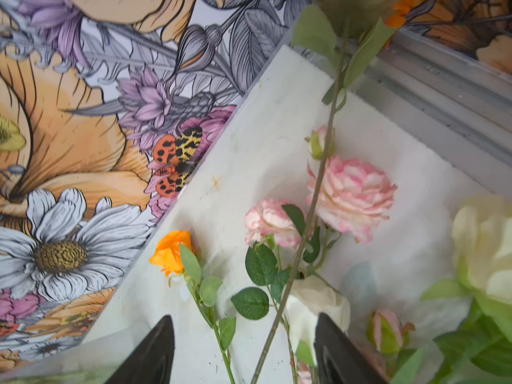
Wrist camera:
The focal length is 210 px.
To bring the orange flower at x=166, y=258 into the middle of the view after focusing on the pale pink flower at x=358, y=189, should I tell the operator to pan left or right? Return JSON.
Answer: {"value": "left"}
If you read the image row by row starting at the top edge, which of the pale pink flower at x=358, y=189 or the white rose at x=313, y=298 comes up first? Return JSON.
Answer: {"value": "the pale pink flower"}
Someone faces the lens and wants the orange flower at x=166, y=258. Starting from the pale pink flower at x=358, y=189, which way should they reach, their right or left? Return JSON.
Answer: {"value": "right"}
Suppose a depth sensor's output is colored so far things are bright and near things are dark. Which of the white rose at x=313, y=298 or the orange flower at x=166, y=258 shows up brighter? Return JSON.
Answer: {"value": "the orange flower"}
